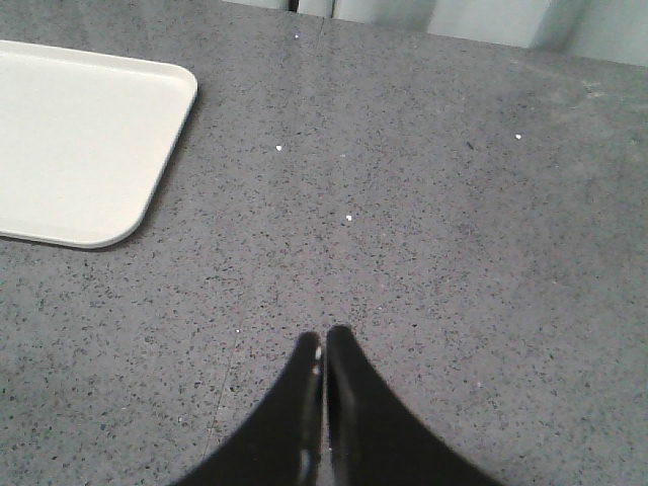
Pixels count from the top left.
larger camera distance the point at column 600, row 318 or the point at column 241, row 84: point at column 241, row 84
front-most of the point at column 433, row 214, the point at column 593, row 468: point at column 593, row 468
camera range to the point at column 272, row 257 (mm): 374
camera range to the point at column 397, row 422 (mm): 75
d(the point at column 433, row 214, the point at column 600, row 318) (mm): 143
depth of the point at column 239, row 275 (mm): 361
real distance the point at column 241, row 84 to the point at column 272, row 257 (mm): 216
